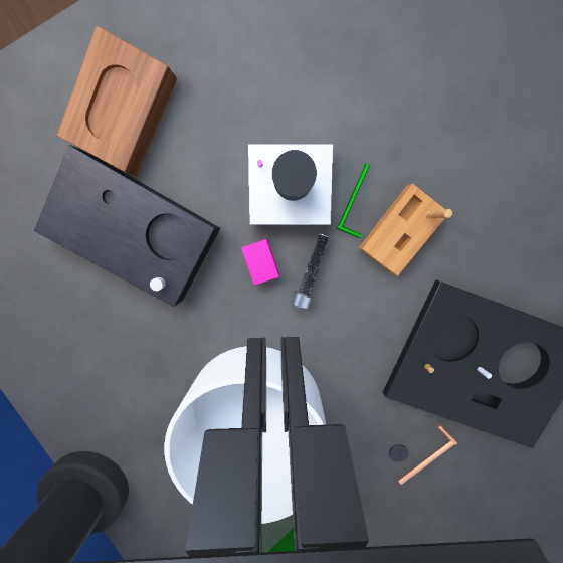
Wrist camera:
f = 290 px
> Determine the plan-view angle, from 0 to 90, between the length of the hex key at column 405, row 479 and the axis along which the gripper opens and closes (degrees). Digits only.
43
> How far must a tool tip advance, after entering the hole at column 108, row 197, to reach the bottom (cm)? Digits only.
0.4
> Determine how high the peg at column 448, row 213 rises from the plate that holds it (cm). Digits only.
3.0
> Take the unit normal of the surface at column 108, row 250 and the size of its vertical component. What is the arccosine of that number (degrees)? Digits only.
0
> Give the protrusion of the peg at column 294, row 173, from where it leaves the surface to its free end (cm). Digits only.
3.3
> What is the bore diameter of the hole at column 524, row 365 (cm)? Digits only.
4.8
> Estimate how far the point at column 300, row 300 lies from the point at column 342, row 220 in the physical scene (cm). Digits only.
8.2
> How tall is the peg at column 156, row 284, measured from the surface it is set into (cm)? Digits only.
0.7
